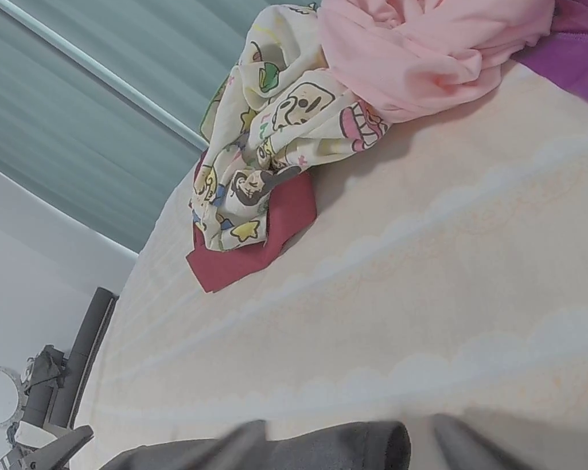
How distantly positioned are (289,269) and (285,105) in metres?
0.12

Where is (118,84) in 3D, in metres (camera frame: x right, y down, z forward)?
(-1.021, -0.870, 1.531)

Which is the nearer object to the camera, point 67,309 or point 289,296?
point 289,296

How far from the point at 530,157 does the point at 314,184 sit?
183 millimetres

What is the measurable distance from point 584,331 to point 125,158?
2.32 metres

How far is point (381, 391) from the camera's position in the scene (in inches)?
4.36

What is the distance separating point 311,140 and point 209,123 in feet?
0.52

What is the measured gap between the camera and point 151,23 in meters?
1.28

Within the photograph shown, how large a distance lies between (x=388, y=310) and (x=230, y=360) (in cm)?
14.6

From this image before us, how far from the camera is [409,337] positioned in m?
0.12

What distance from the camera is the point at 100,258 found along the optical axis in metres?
2.48

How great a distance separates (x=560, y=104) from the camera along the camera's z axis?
0.11 metres

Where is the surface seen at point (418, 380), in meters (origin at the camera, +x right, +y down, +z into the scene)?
(0.048, 0.057, 0.101)

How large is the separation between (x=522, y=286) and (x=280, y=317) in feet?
0.49

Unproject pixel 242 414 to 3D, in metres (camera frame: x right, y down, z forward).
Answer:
(-0.038, 0.117, 0.176)

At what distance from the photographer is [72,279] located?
7.491 ft

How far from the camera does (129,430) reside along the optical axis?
1.161 ft

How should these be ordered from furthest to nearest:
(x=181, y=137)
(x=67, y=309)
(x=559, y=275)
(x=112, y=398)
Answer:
(x=67, y=309) → (x=181, y=137) → (x=112, y=398) → (x=559, y=275)

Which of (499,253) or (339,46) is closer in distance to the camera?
(499,253)

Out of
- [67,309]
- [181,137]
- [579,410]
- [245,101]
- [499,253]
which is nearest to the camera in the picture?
[579,410]

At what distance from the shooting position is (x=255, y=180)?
0.21 metres

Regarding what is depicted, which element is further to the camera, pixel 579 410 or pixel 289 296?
pixel 289 296

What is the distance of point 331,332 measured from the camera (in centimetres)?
15.3
